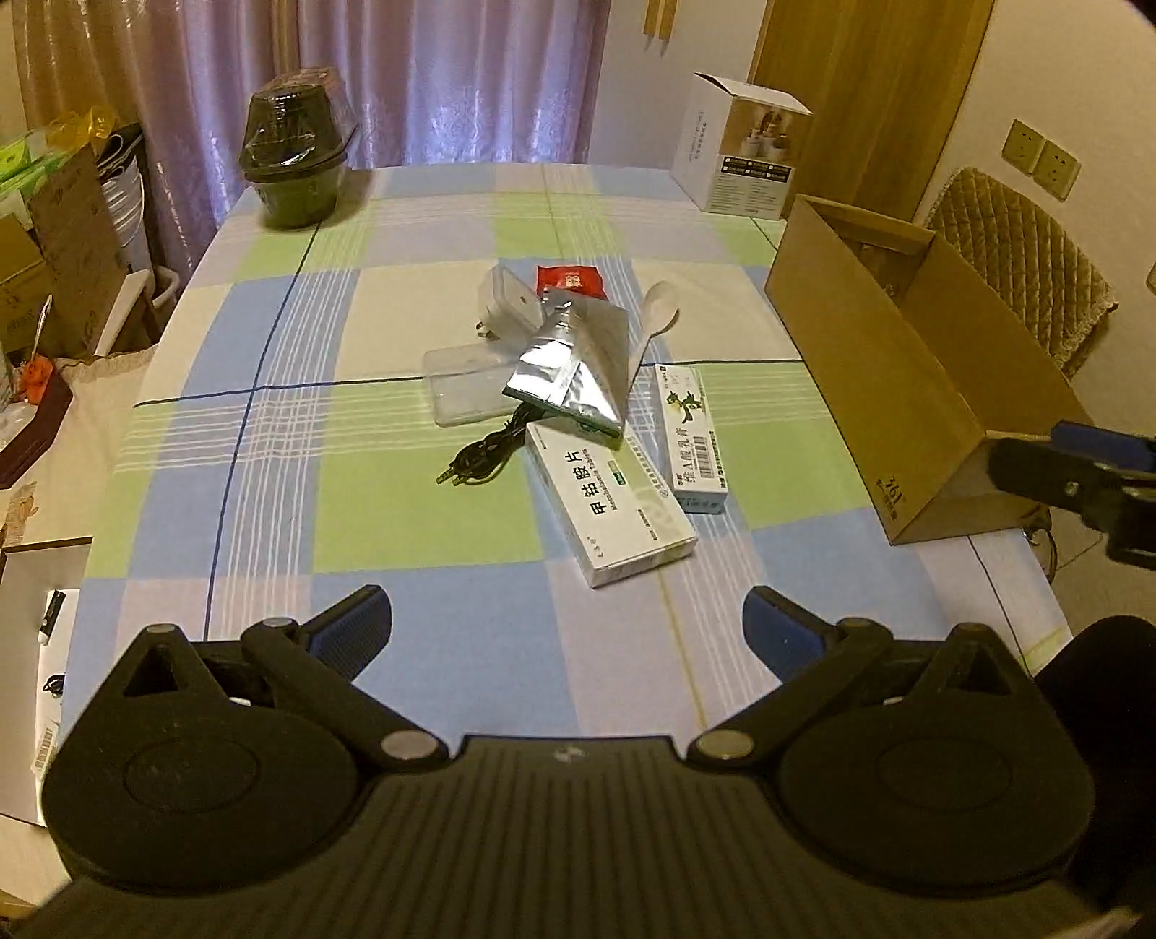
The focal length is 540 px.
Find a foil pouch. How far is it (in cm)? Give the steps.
Location: (571, 370)
Edges: (532, 338), (627, 377)
Span in pixels = √((627 - 532)² + (377 - 338)²) = 103 px
True span ≈ 7.5 cm
Depth = focal length · true span / span in pixels = 540 · 7.5 / 103 = 39.3 cm
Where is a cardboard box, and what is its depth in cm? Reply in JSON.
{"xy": [925, 370], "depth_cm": 32.5}
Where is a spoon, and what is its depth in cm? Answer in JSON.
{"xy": [660, 305], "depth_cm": 50.4}
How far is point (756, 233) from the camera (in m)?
0.67
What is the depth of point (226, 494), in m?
0.33
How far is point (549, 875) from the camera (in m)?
0.04
